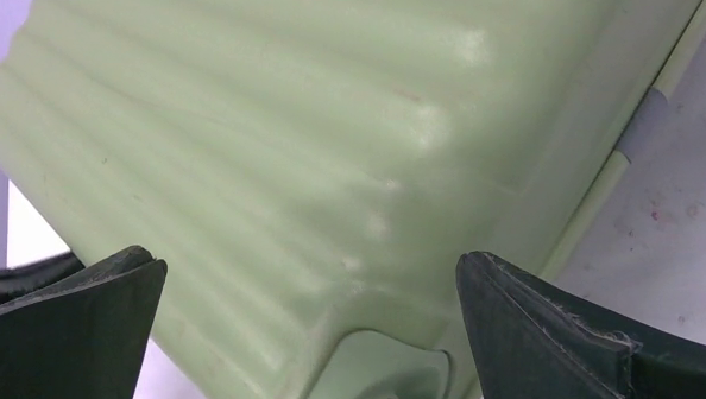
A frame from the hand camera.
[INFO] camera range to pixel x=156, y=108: 8.9in
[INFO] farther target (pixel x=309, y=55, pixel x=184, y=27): pixel x=184, y=27
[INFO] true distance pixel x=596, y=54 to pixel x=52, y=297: 6.0in
